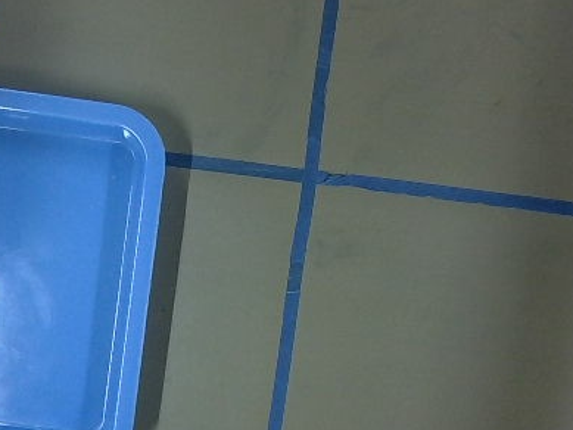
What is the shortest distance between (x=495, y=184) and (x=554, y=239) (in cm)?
5.9

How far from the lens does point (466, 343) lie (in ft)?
1.663

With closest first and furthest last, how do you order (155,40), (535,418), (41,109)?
1. (41,109)
2. (155,40)
3. (535,418)

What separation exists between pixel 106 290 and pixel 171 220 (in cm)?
7.0

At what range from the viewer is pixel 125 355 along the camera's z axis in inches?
18.27

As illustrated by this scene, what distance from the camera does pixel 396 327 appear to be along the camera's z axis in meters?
0.503

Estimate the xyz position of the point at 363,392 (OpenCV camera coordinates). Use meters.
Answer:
(0.056, 0.131, 0.506)

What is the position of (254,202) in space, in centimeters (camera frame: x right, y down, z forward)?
(-2.3, -0.9, 49.1)

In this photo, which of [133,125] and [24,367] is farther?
[24,367]

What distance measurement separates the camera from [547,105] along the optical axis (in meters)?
0.496

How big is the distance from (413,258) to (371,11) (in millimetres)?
177

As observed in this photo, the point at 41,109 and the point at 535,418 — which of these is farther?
the point at 535,418

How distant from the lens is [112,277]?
1.604ft

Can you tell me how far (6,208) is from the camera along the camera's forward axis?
0.482 metres

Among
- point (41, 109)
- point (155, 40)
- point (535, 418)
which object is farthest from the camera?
point (535, 418)

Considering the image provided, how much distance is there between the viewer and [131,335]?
464mm

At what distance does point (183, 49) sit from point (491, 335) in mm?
302

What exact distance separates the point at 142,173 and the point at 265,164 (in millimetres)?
88

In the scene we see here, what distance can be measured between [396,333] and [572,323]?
0.127 meters

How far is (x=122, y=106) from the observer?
0.451m

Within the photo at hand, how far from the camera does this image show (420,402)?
0.508m

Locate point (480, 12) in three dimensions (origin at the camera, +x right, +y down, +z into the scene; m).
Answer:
(0.134, -0.141, 0.489)

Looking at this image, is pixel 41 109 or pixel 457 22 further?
pixel 457 22
